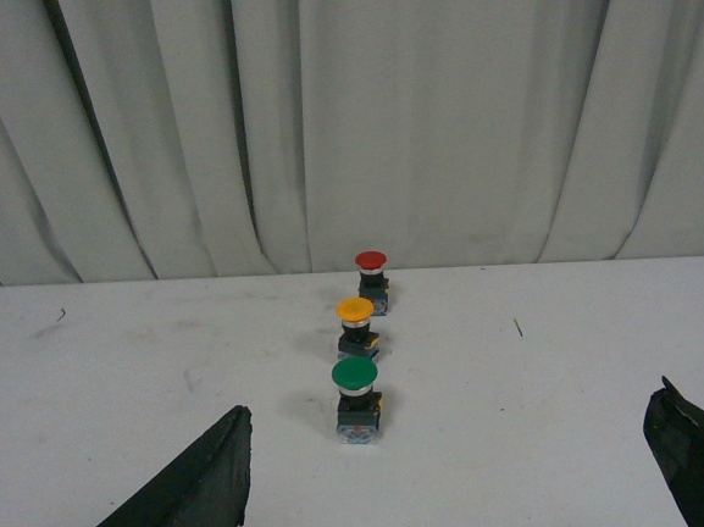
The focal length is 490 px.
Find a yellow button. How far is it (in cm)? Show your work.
Position in the image: (354, 310)
Opposite edges: (337, 310), (372, 310)
Apparent size = 372 - 337 = 35 px
Physical size ≈ 3.5 cm
Depth = focal length × physical size / apparent size = 490 × 3.5 / 35 = 49.0 cm
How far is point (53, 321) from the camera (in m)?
0.623
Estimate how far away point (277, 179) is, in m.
0.611
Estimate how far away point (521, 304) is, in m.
0.625
